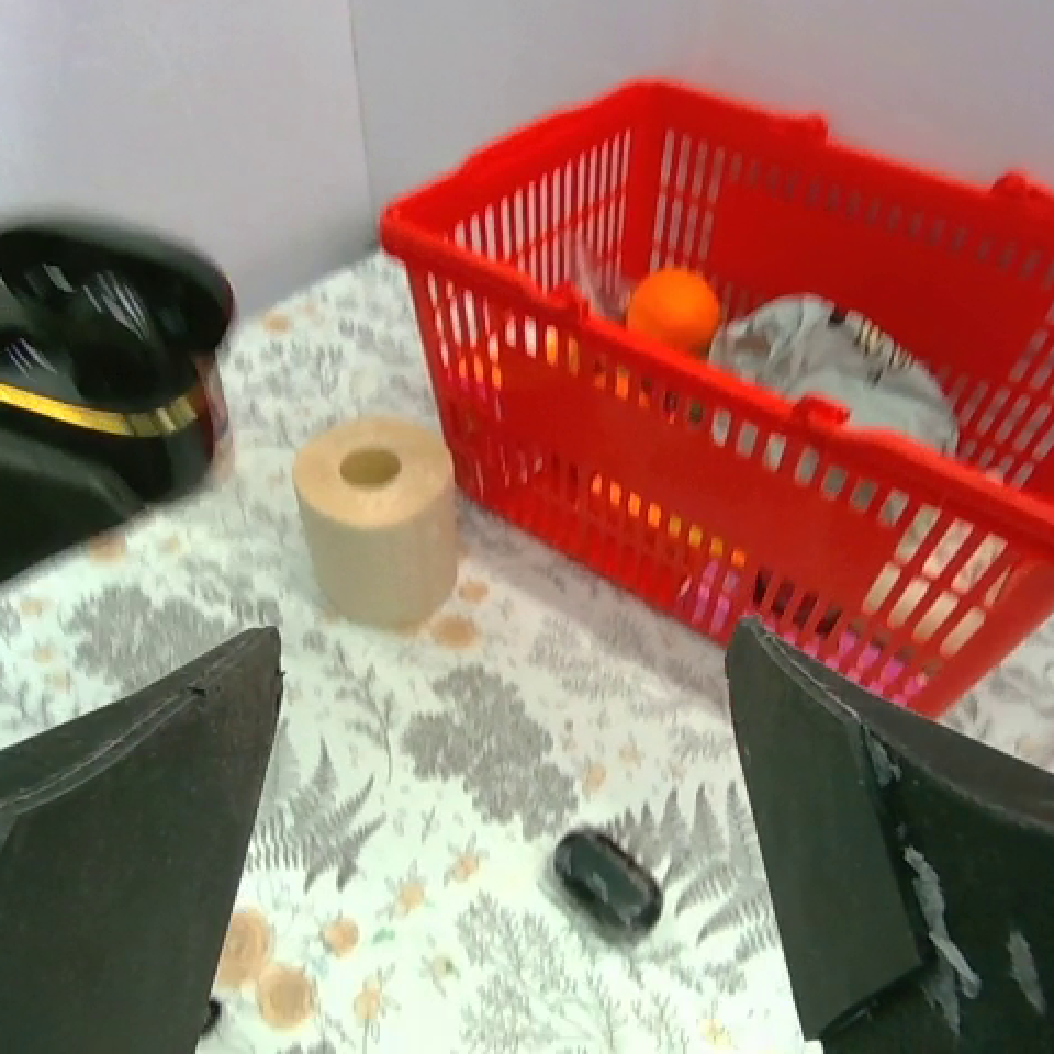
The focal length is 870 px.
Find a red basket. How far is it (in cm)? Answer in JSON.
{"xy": [723, 499], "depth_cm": 49.3}
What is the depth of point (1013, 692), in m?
0.583
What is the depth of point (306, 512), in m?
0.556
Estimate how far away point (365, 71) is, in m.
0.877
